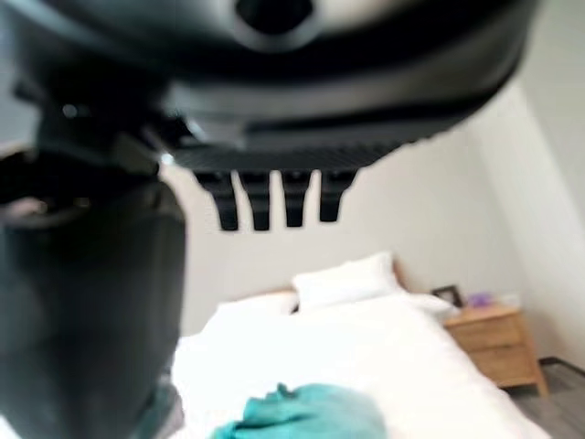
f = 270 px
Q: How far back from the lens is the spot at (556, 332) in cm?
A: The spot at (556, 332) appears at a camera distance of 134cm.
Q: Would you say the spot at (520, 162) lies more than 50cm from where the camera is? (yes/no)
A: yes
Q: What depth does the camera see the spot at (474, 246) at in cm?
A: The range from the camera to the spot at (474, 246) is 142cm.
